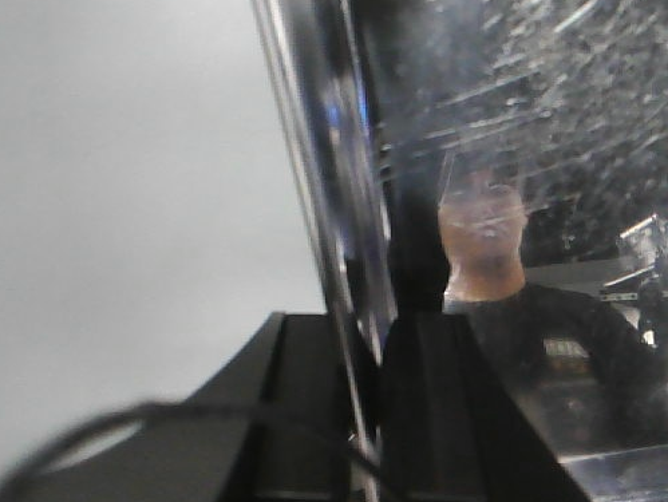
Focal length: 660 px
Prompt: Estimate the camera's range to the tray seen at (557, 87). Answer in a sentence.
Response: The distance between the lens and the tray seen at (557, 87) is 5.4 in.

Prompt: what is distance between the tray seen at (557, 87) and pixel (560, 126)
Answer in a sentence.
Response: Measured in 3D, the distance from the tray seen at (557, 87) to pixel (560, 126) is 0.3 in.

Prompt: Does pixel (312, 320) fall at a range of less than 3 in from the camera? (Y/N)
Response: N.

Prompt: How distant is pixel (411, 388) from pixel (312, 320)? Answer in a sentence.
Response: Measured in 3D, the distance from pixel (312, 320) to pixel (411, 388) is 1.0 in.

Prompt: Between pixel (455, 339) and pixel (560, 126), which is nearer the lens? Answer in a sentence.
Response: Comparing pixel (560, 126) and pixel (455, 339), the smaller distance from the camera belongs to pixel (455, 339).

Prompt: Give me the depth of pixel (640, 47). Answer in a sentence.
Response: As far as I can tell, pixel (640, 47) is 5.3 in from the camera.

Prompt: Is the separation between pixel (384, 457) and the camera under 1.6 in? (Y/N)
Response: N.

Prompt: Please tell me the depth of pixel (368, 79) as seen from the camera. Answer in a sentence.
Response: From the viewpoint of this photo, pixel (368, 79) is 5.5 in away.

